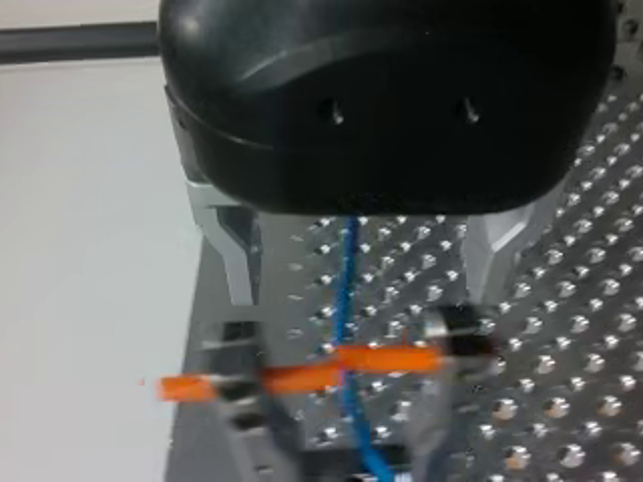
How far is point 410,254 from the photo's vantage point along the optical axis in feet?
0.987

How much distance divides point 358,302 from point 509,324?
0.067 metres

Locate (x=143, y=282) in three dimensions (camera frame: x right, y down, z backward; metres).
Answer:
(-0.092, 0.021, -0.317)

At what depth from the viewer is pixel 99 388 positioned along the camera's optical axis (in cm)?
26.8

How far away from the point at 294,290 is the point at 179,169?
5.53 inches

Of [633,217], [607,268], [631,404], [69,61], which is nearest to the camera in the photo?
[631,404]

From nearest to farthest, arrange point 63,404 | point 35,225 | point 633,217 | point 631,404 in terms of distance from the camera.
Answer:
point 631,404 < point 63,404 < point 633,217 < point 35,225

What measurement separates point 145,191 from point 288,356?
164mm

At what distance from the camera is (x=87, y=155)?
402 mm

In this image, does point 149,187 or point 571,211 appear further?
point 149,187

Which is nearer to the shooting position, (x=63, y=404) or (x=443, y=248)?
(x=63, y=404)

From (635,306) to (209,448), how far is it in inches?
7.73

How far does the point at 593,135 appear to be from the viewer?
359 millimetres

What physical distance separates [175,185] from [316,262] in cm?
12.2

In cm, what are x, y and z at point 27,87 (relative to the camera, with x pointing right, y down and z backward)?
(-22.5, -11.7, -47.3)

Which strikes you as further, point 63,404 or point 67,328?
point 67,328

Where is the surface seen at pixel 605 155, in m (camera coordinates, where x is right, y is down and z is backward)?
(0.159, -0.048, -0.346)

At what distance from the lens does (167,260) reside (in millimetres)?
327

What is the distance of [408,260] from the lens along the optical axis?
0.298 metres

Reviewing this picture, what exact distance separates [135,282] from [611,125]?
0.288 meters

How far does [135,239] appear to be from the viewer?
341mm

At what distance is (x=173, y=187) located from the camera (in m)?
0.373

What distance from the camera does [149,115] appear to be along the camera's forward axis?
43.0cm
